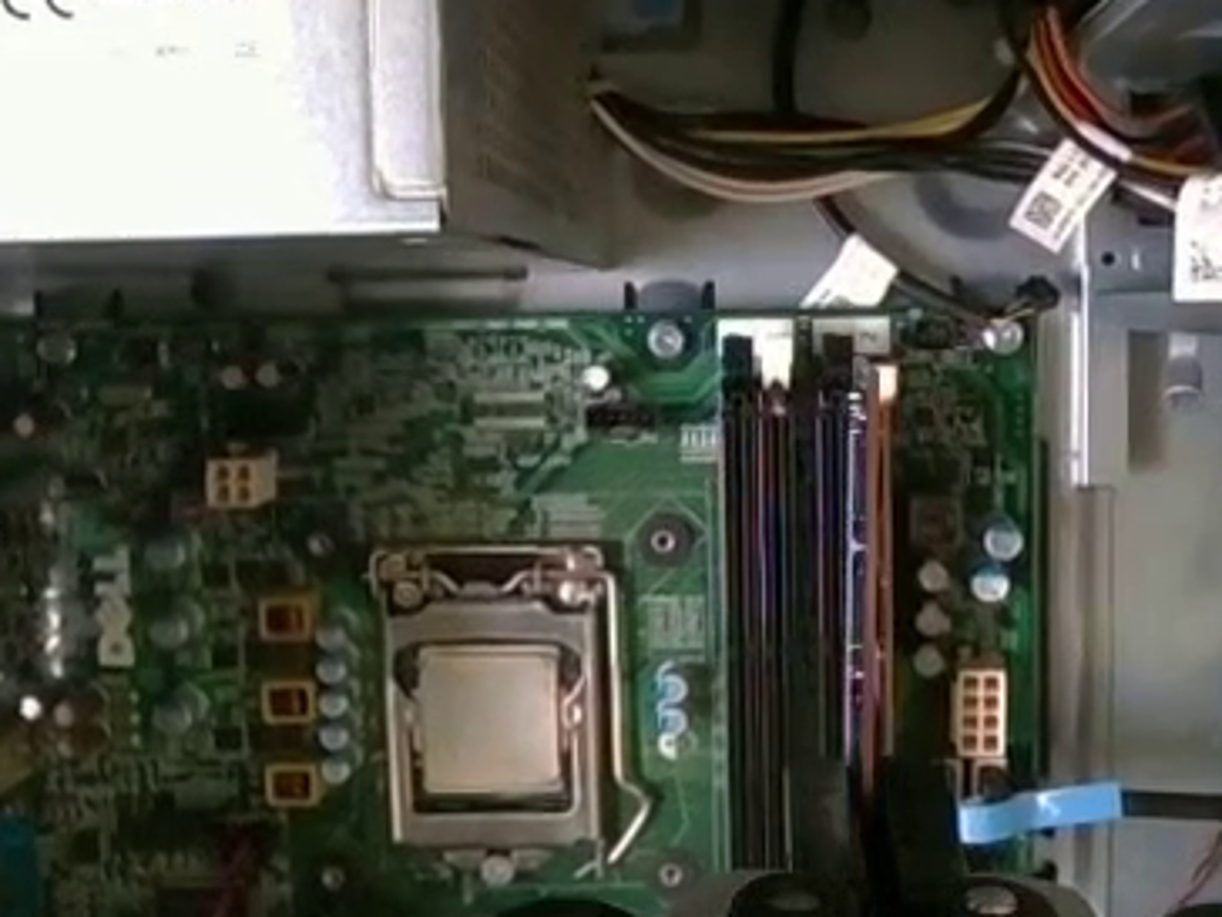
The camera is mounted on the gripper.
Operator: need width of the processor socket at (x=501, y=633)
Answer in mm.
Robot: approximately 46 mm
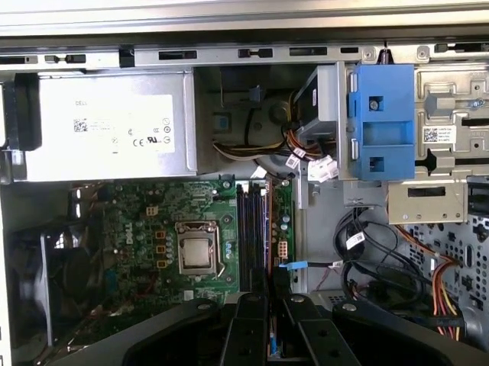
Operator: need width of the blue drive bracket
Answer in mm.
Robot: approximately 42 mm
